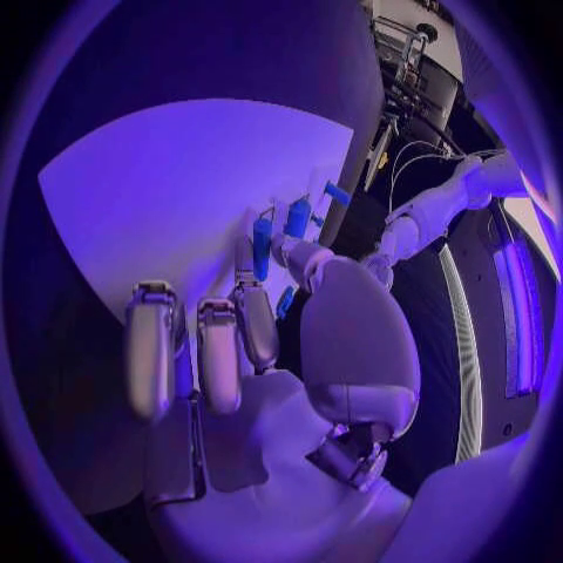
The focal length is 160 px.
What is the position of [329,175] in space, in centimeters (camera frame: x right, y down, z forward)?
(8.7, -14.5, 24.2)

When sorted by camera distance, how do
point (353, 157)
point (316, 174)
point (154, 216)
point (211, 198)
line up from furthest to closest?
point (353, 157) > point (316, 174) > point (211, 198) > point (154, 216)

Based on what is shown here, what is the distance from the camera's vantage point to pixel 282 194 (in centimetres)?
15.7

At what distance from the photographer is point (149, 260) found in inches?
2.89

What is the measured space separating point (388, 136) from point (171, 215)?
175.0cm

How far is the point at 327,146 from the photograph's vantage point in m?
0.19

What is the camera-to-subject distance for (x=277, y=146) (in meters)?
0.12

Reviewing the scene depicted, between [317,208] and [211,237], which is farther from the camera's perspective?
[317,208]

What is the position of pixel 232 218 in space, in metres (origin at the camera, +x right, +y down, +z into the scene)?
(-0.036, -0.039, 0.119)

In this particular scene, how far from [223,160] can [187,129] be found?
3.0 cm

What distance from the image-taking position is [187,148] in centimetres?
6.3

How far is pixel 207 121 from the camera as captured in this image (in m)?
0.06

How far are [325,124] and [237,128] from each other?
13.9 cm

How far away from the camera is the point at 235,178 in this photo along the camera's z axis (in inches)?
3.97

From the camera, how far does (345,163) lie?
0.30 m

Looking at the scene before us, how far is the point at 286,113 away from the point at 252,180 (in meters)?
0.06

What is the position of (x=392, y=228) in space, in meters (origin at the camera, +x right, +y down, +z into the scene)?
(0.308, -0.114, 0.354)

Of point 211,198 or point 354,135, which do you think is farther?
point 354,135

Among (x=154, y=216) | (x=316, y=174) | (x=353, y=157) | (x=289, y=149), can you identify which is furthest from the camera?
(x=353, y=157)

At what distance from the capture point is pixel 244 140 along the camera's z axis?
90 millimetres

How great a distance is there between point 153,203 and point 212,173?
39 mm

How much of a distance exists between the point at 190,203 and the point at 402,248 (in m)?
0.46

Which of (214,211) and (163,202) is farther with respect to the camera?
(214,211)
